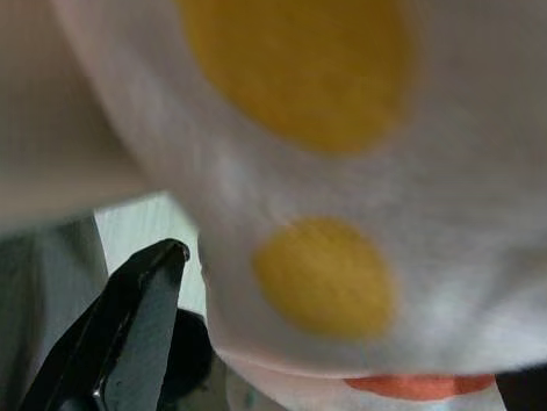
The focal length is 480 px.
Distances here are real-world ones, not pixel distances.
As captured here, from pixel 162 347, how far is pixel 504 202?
7.1 centimetres

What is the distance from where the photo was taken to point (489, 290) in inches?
2.46

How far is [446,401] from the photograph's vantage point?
0.103m

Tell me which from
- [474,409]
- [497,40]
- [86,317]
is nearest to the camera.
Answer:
[497,40]

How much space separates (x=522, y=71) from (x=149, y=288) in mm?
71

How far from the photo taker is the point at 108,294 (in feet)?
0.281

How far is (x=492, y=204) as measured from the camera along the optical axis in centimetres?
6.1

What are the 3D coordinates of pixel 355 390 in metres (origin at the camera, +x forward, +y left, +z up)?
(0.101, -0.018, -0.040)

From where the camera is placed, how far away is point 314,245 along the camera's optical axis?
6.0 cm

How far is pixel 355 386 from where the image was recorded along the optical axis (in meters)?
0.101

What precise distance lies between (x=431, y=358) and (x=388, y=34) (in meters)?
0.045

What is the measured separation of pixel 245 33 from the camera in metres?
0.057

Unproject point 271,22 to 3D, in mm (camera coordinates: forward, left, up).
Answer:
(56, 0, 22)

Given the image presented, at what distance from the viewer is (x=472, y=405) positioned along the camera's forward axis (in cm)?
10.2

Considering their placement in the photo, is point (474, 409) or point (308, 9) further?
point (474, 409)

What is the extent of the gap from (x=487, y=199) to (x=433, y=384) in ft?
0.177

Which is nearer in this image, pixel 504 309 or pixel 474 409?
pixel 504 309

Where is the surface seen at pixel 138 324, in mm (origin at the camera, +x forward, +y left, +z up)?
(83, 23, -21)

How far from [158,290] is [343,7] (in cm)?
6.5

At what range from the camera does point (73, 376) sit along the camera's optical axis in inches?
2.79

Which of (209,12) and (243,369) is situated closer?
(209,12)

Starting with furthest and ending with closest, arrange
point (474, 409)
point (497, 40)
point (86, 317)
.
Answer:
point (474, 409) → point (86, 317) → point (497, 40)
